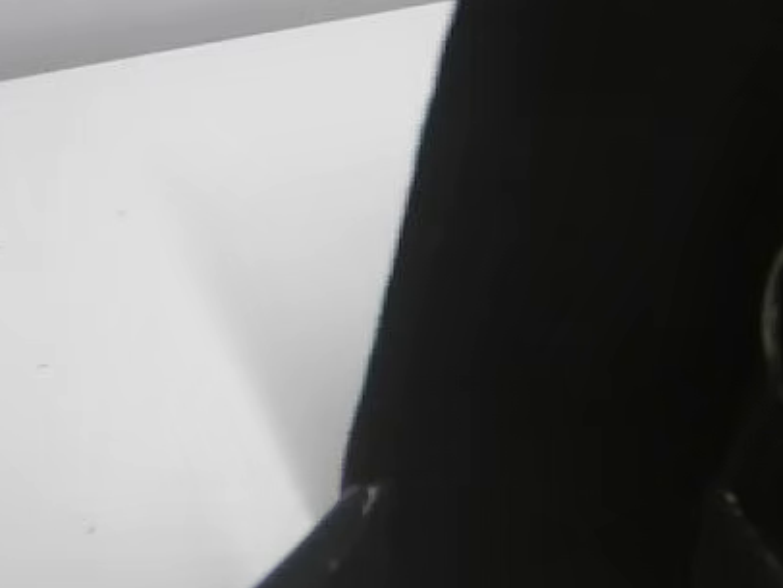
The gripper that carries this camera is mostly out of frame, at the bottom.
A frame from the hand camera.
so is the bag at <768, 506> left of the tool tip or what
no
